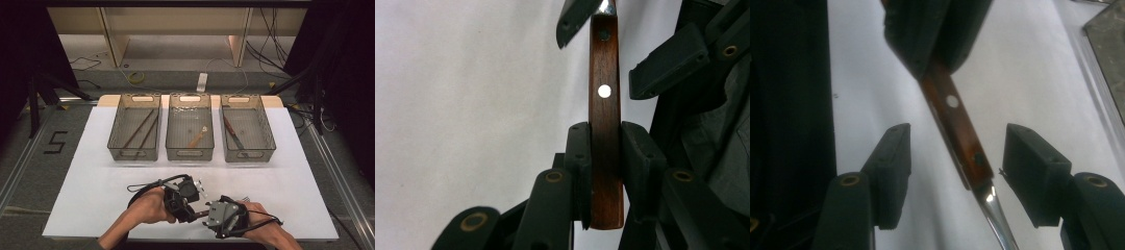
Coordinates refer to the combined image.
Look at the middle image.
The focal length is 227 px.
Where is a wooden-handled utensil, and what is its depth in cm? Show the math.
Pixel: (605, 129)
Edges: (588, 115), (620, 115)
Span in the image = 620 - 588 = 32 px
Real span: about 1.2 cm
Depth = focal length * real span / span in the image = 227 * 1.2 / 32 = 8.5 cm
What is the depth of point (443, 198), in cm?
13.9
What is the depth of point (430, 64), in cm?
14.0
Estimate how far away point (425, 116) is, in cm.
13.9
